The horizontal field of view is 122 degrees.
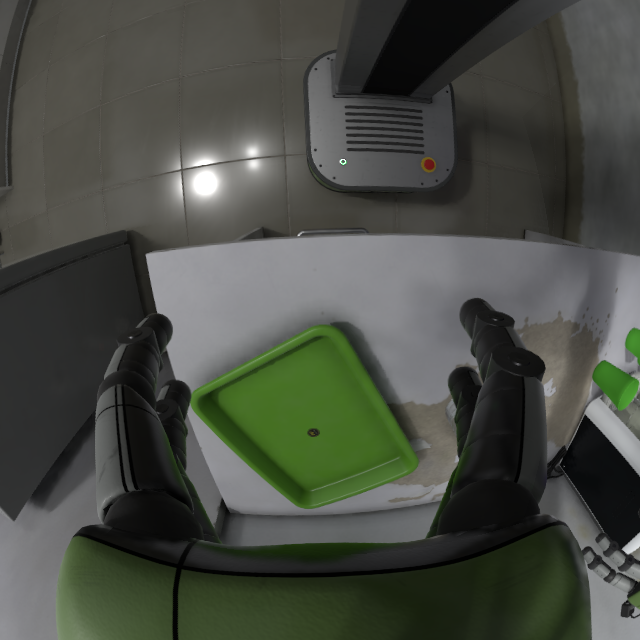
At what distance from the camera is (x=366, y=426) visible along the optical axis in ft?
1.56

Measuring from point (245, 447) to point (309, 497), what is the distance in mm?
190

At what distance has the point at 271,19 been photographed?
725 millimetres

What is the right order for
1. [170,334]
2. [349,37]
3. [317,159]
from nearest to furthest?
[170,334] → [349,37] → [317,159]

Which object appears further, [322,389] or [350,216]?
[350,216]

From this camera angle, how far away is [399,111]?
0.70m

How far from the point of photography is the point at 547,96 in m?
0.81

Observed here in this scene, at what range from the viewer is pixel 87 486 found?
54.7 cm

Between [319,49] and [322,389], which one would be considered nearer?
[322,389]

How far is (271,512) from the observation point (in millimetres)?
586

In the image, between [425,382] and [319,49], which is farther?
[319,49]

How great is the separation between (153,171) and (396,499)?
4.415ft

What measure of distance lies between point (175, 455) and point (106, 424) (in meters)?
0.04

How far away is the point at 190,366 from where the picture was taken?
427 millimetres

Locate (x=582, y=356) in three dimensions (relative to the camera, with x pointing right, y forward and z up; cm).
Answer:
(53.9, 44.5, -7.5)

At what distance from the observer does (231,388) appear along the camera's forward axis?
44.1 cm

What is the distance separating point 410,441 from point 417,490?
0.18 m

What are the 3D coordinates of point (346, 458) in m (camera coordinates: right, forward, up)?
(0.049, 0.507, -0.254)

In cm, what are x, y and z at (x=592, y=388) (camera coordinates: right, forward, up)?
(64.0, 48.4, -16.1)

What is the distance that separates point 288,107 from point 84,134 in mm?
928

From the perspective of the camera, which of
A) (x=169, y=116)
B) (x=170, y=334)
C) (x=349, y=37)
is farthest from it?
(x=169, y=116)

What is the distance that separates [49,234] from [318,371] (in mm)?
1535

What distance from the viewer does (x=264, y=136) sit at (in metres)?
0.93
